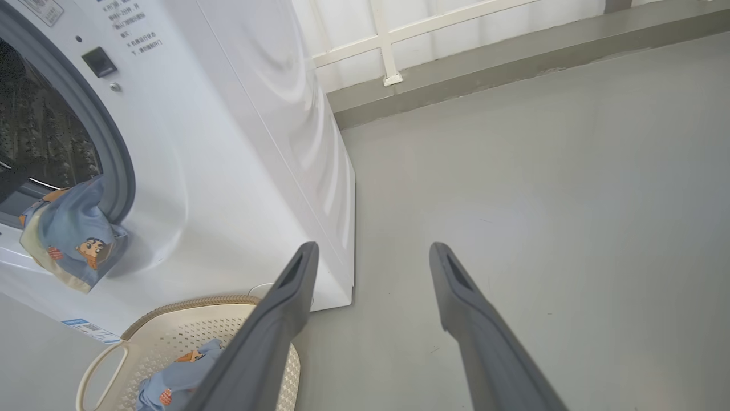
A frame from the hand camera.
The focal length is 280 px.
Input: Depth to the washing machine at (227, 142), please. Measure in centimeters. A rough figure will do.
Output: 27 cm, roughly.
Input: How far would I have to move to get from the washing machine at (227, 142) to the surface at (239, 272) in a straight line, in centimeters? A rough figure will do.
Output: roughly 22 cm
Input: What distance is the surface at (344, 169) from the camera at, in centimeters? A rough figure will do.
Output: Roughly 65 cm from the viewpoint.
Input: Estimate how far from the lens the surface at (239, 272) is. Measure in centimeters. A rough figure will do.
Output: Looks like 41 cm.
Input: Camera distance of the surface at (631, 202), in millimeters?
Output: It's about 483 mm away.
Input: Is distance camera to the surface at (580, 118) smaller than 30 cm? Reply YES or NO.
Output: NO
